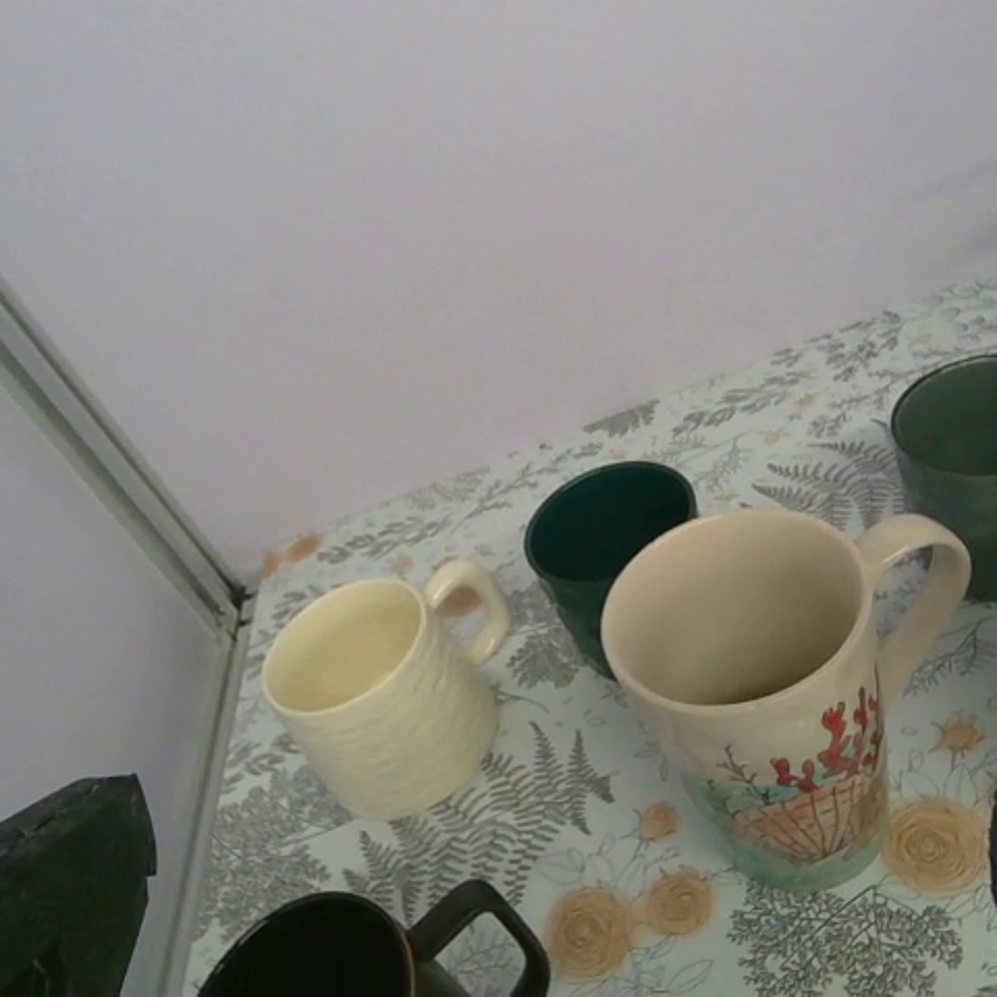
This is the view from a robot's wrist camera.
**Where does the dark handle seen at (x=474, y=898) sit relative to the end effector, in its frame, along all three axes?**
Left 3.0 cm, down 19.5 cm, forward 15.8 cm

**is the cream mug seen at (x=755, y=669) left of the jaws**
Nope

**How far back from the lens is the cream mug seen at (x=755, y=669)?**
36.3 cm

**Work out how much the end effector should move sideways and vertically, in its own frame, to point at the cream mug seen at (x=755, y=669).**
Right 7.9 cm, down 14.6 cm

